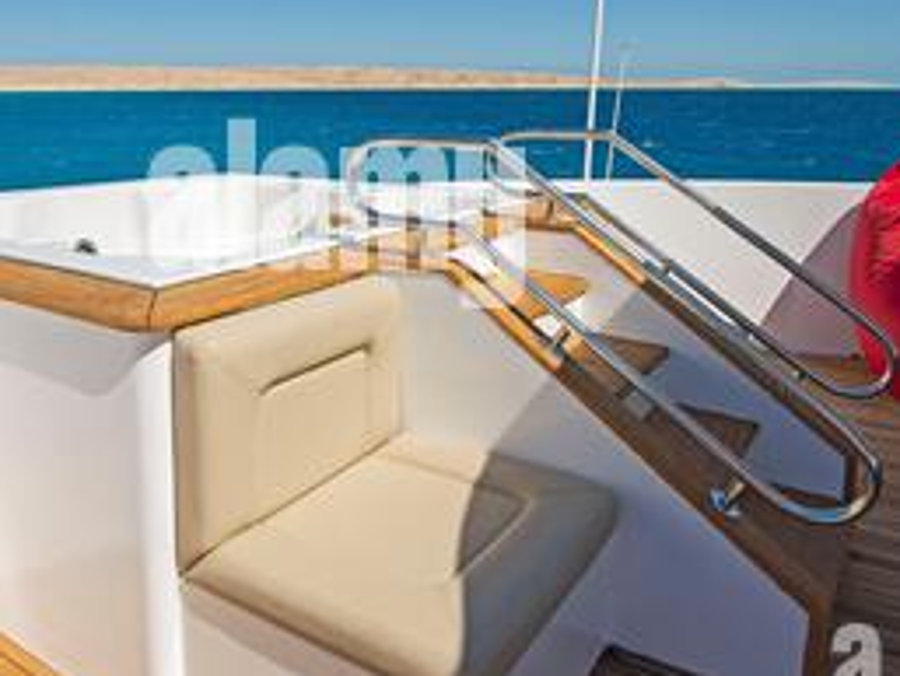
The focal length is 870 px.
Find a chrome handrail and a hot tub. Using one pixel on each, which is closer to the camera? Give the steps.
Chrome handrail: at (604, 348), depth ≈ 164.6 cm
Hot tub: at (127, 225), depth ≈ 339.2 cm
Compare the depths: 164.6 < 339.2
Closer to the camera: chrome handrail
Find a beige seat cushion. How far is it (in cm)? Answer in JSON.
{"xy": [421, 565], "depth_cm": 147.2}
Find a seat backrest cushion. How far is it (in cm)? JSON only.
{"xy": [281, 404], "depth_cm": 160.7}
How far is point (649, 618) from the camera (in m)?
1.700
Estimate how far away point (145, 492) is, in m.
1.471
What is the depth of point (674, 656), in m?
1.688
